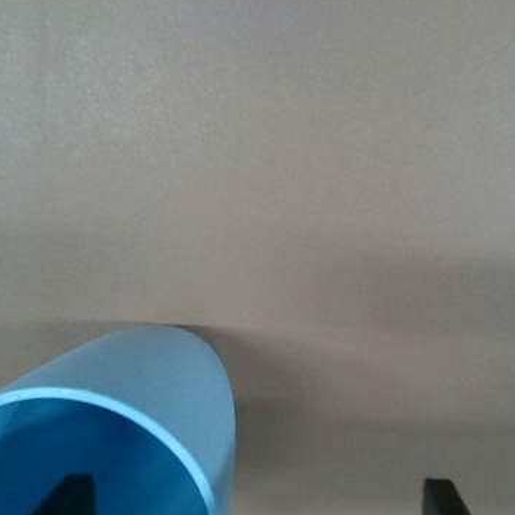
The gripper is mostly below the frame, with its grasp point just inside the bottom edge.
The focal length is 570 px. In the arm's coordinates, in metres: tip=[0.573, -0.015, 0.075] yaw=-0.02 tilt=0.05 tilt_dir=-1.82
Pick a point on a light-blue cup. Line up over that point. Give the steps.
Light-blue cup: at (130, 409)
Going straight down, the gripper lands at: (276, 397)
Error right in the image ≈ -0.029 m
Error up in the image ≈ 0.035 m, after correcting for the viewing angle (in raw pixels, the point is below the landing spot)
Image right, in the arm's axes = (cos(yaw), sin(yaw)) = (cos(-0.02), sin(-0.02)) = (1.000, -0.020)
Image up, in the arm's axes = (-sin(yaw), cos(yaw)) = (0.020, 1.000)
Move = error right × image right + error up × image up = -0.029 × (1.000, -0.020) + 0.035 × (0.020, 1.000) = (-0.028, 0.036) m
Goal = tip + move = (0.573, -0.015) + (-0.028, 0.036) = (0.545, 0.021) m
Length of the move = √((-0.028)² + 0.036²) = 0.046 m
Lined up before the move (within 0.02 m)? 0.046 ≥ 0.02, so no
